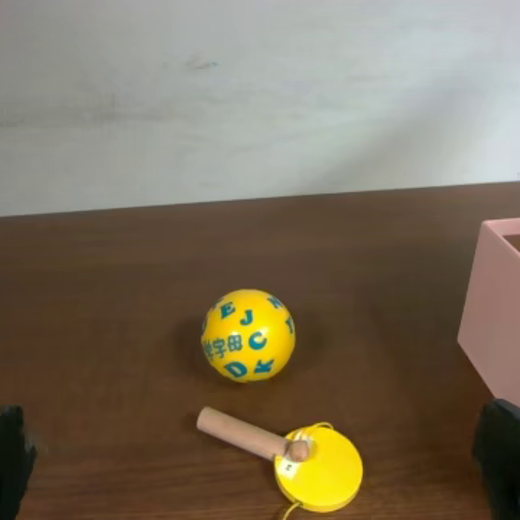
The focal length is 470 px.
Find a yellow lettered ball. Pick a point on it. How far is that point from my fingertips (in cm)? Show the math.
Where the fingertips would meet: at (253, 427), depth ~ 9.5 cm
Yellow lettered ball: at (247, 337), depth ~ 31.8 cm
Forward = object depth - fingertip depth = 31.8 - 9.5 = 22.3 cm
Right of the fingertips ~ -0.6 cm
Down from the fingertips ~ 1.8 cm
Distance = sqrt(forward**2 + right**2 + down**2) = sqrt(22.3**2 + (-0.6)**2 + 1.8**2) = 22.4 cm
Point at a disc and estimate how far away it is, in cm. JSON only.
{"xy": [321, 481], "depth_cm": 25.6}
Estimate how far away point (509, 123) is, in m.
0.588
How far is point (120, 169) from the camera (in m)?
0.593
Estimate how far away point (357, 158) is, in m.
0.602
